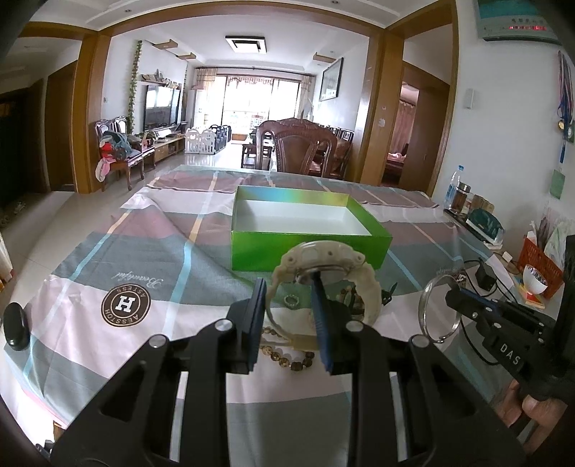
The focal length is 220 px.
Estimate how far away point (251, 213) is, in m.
0.503
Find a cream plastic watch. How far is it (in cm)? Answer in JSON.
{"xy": [330, 258], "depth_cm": 11.7}
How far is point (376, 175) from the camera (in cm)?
238.5
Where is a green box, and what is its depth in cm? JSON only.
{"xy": [272, 221], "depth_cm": 50.0}
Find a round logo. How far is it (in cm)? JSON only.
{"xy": [126, 304], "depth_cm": 23.2}
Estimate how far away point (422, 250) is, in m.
0.488
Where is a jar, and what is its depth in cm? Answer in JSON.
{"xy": [462, 192], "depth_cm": 79.9}
